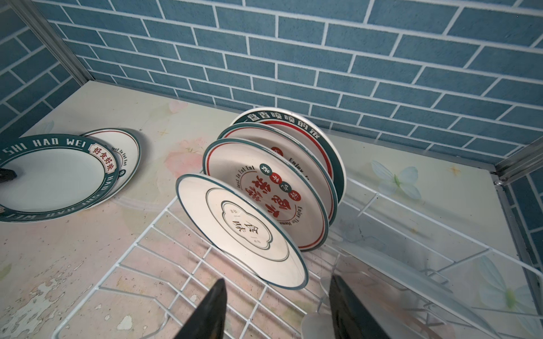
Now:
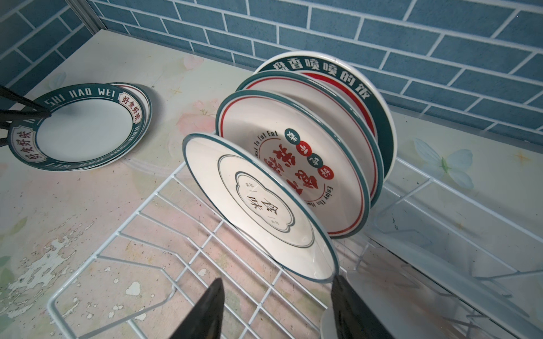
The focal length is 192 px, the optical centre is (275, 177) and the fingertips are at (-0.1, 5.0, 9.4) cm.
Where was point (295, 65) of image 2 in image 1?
[264, 116]
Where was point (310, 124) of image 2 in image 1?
[278, 161]
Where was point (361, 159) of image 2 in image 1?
[318, 186]
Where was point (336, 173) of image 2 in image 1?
[302, 195]
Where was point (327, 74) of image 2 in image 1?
[288, 121]
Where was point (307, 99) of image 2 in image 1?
[275, 141]
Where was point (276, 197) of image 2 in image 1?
[257, 219]
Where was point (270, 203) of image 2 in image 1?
[252, 225]
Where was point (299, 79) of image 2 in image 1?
[267, 127]
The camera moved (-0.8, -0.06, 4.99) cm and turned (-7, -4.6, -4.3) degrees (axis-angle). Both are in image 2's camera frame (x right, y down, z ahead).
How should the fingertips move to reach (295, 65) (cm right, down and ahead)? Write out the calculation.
Same point in image 1: (264, 116)
Lens distortion: small, but non-square pixels can throw off triangulation
Estimated depth ≈ 19.5 cm
Right of the camera ≈ 2.0 cm
Down from the camera ≈ -10.7 cm
Offset = (right, down, depth) − fingertips = (2.0, -10.7, 19.5) − (-0.1, 5.0, 9.4) = (2.1, -15.7, 10.1) cm
Would closing now pinch that exact spot? no
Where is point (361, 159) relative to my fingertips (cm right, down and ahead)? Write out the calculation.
Same point in image 1: (318, 186)
Lens distortion: small
Without the rotation = (318, 186) rotated by (7, 4.6, 4.3) degrees = (335, 166)
Shift in x = 335 − 361 = -26 px
Pixels from centre = 335 − 275 = 60 px
Depth = (focal length × move right − pixels from centre × move ahead) / shift = (192 × (-0.8) − 60 × 4.99) / (-26) = (-153.6 − 299.4) / (-26) = -453 / (-26) = 17.4 cm
Right of the camera ≈ 7.7 cm
Down from the camera ≈ -1.5 cm
Offset = (right, down, depth) − fingertips = (7.7, -1.5, 17.4) − (-0.1, 5.0, 9.4) = (7.8, -6.5, 8.0) cm
Would closing now pinch that exact spot? no
